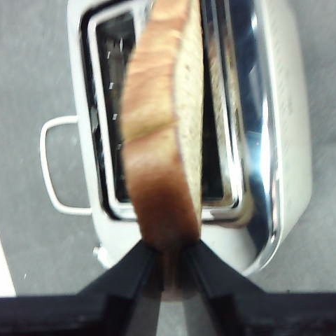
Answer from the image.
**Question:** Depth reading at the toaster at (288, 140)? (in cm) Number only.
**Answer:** 21.8

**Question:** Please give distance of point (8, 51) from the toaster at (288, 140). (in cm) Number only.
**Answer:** 54.6

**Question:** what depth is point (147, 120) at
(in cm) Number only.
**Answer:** 9.7

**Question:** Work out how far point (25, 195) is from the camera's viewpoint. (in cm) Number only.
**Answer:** 60.9

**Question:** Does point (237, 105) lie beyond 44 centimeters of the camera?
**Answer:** No.

